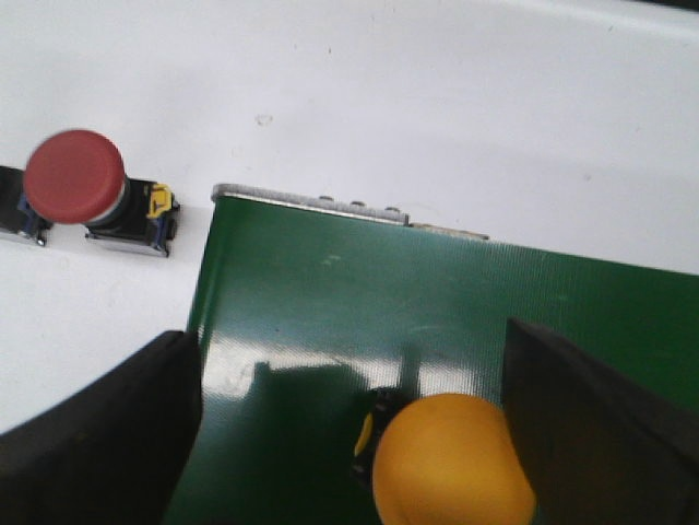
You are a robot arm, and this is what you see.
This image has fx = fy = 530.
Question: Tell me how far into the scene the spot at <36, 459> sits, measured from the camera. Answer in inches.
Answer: 2.5in from the camera.

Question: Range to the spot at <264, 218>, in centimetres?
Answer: Looks like 21.2cm.

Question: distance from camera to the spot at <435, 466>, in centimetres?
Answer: It's roughly 12.0cm from the lens.

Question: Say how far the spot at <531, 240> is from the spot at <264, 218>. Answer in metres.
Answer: ~0.151m

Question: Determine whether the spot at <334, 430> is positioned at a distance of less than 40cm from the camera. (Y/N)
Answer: Y

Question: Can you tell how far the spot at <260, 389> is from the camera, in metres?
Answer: 0.197m, roughly.

